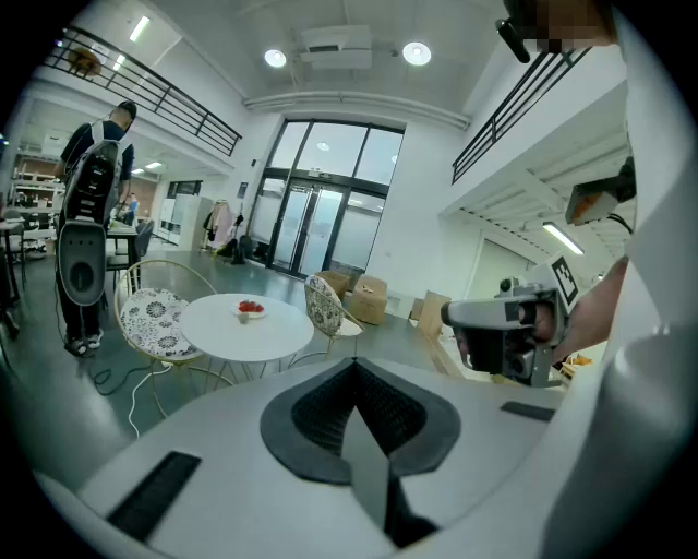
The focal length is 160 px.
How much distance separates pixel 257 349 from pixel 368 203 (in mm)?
3908

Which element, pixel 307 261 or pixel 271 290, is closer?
pixel 271 290

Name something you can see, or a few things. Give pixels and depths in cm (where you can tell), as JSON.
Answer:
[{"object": "round white table", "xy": [219, 337], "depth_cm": 39.2}, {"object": "person", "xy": [77, 144]}, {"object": "black loudspeaker", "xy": [80, 263]}]

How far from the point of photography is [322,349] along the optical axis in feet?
5.340

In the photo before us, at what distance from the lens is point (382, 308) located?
2650mm

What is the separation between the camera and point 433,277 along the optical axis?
340.1 cm

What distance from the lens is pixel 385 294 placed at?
281.0 cm

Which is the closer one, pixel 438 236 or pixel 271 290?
pixel 271 290

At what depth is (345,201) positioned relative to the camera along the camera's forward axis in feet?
12.315

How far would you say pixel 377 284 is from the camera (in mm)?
3078

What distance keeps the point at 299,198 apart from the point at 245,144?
2.542 m

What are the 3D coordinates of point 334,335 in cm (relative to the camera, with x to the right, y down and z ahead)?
(-11.2, 37.7, 103.4)

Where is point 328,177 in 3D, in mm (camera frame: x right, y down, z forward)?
(-559, -2478, 3689)

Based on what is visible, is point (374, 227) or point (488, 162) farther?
point (374, 227)

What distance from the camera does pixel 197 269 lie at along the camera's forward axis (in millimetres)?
2541

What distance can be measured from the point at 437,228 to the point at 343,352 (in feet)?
10.297

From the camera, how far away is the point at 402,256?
3.454 m

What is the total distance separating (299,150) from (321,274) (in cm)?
356.5
